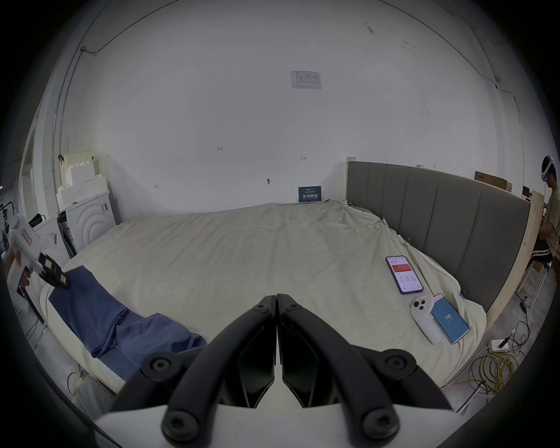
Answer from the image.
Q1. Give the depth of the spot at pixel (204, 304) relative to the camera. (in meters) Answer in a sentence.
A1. It's roughly 0.376 m from the lens.

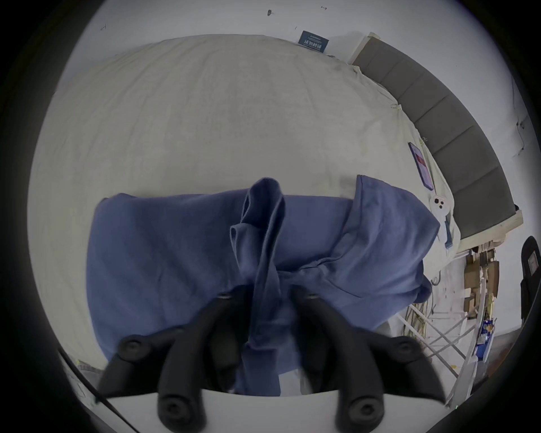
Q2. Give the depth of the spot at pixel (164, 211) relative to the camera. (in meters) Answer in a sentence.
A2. It's roughly 0.112 m from the lens.

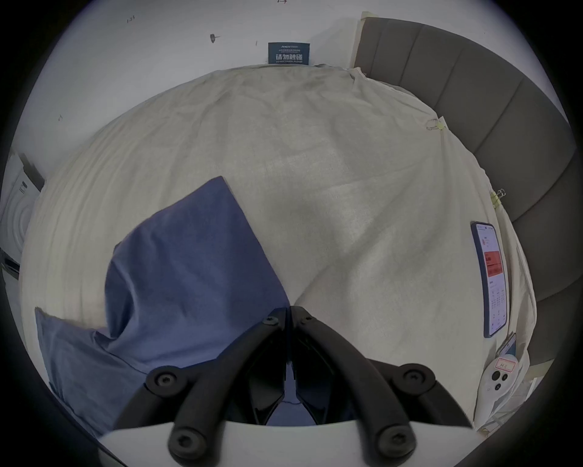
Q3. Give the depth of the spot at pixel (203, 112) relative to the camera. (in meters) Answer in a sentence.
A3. It's roughly 0.238 m from the lens.

